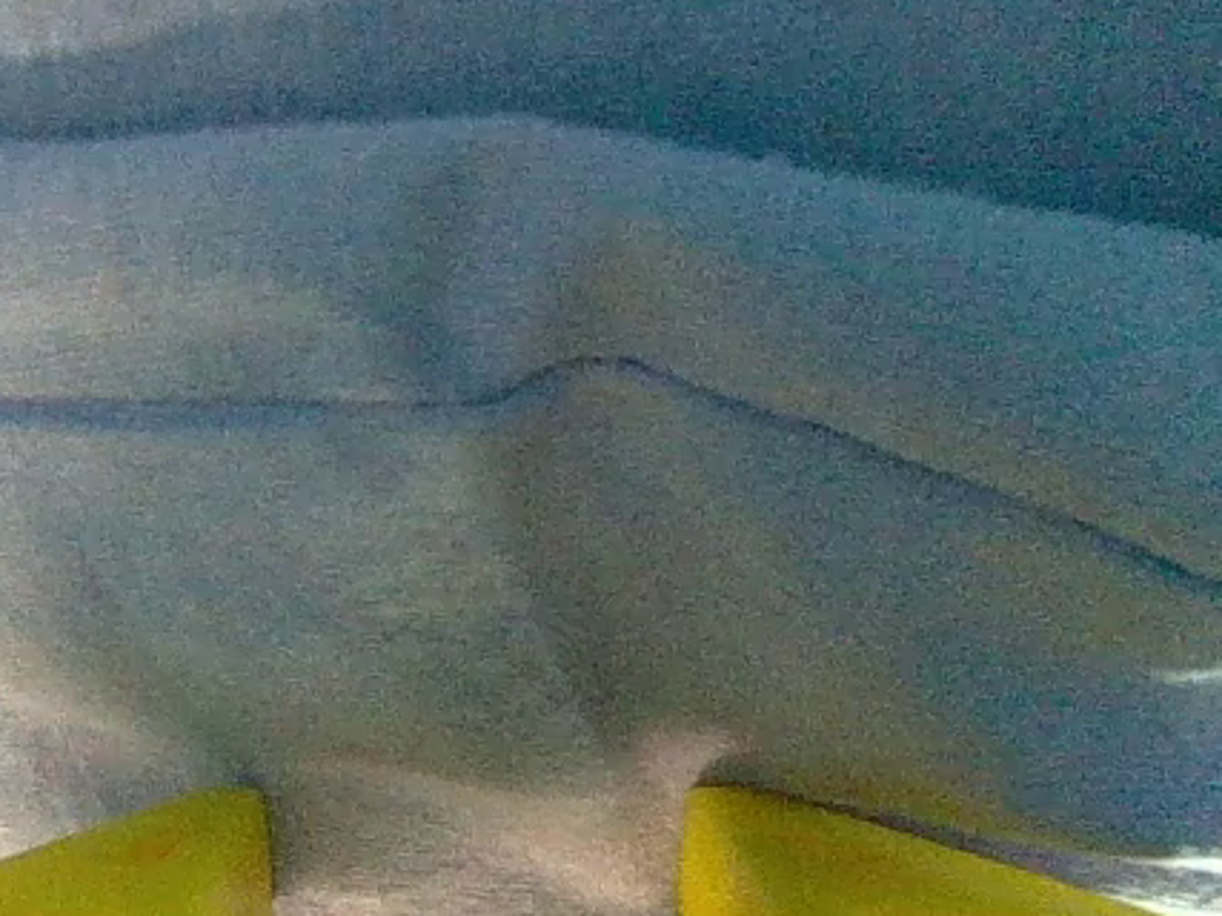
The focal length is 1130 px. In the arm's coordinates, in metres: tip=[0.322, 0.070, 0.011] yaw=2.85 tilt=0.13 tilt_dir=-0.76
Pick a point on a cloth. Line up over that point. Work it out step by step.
Cloth: pixel (465, 485)
Going straight down, the gripper lands at: (475, 842)
Gap right in the picture: about 0.000 m
Gap up in the picture: about 0.035 m
Picture right, in the arm's axes = (cos(yaw), sin(yaw)) = (cos(2.85), sin(2.85)) = (-0.958, 0.287)
Picture up, in the arm's axes = (-sin(yaw), cos(yaw)) = (-0.287, -0.958)
Move = gap right * picture right + gap up * picture up = 0.000 * (-0.958, 0.287) + 0.035 * (-0.287, -0.958) = (-0.010, -0.034) m
Goal = tip + move = (0.322, 0.070) + (-0.010, -0.034) = (0.312, 0.036) m
Length of the move = sqrt((-0.010)^2 + (-0.034)^2) = 0.035 m
Lined up to begin with (within 0.02 m)? 0.035 >= 0.02, so no
